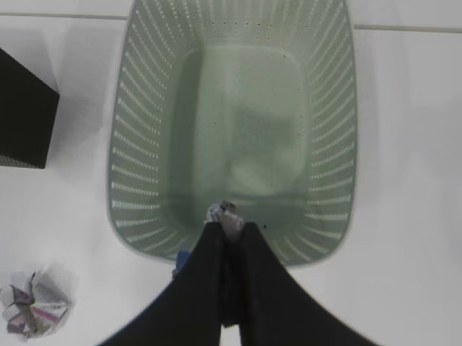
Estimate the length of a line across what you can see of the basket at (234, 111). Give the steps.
True size ~ 15.8 cm
Edges: (112, 132), (356, 132)
Apparent size = 356 - 112 = 244 px
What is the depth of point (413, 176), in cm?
30.3
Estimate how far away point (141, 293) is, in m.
0.289
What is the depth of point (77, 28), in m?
0.348
